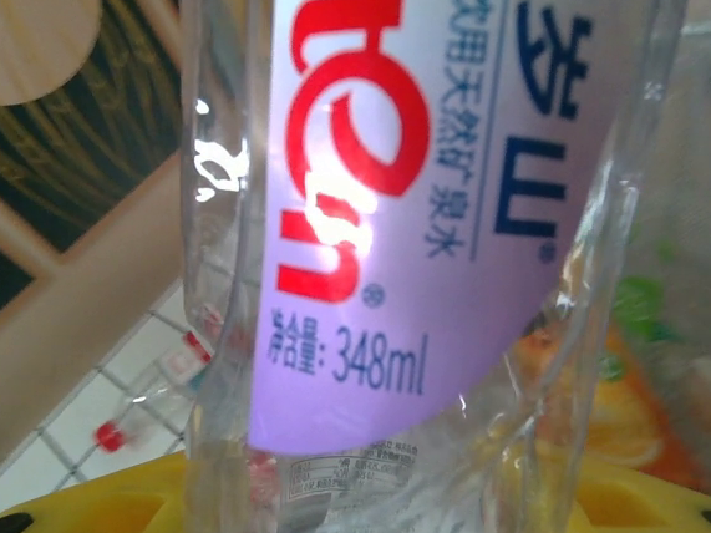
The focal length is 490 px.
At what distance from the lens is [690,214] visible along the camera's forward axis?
0.30 metres

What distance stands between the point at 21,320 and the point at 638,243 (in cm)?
71.0

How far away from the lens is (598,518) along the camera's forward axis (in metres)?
0.07

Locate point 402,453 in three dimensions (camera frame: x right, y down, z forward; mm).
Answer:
(6, 25, 65)

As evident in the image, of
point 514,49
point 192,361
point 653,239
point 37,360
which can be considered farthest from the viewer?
point 37,360

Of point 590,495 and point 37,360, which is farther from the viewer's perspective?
point 37,360

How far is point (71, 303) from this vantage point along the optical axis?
685 millimetres

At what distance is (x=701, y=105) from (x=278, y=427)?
0.30 metres

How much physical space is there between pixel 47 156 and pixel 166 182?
16.8 cm

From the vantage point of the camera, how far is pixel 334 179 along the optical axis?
0.193ft

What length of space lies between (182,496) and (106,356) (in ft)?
2.24

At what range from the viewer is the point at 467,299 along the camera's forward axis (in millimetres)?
60

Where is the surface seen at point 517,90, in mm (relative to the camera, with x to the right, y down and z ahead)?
(18, -20, 56)

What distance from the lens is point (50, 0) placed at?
0.59 m

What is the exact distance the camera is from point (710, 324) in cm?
31.9

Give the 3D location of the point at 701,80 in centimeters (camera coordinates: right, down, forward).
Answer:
(17.9, -9.6, 25.7)

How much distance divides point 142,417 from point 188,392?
90 mm

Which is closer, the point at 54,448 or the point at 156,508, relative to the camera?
the point at 156,508

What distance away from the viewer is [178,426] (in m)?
0.55

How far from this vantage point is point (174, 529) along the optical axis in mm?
60

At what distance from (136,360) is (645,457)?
609mm

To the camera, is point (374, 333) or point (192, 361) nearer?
point (374, 333)

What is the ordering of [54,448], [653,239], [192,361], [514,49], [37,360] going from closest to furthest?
1. [514,49]
2. [653,239]
3. [192,361]
4. [54,448]
5. [37,360]
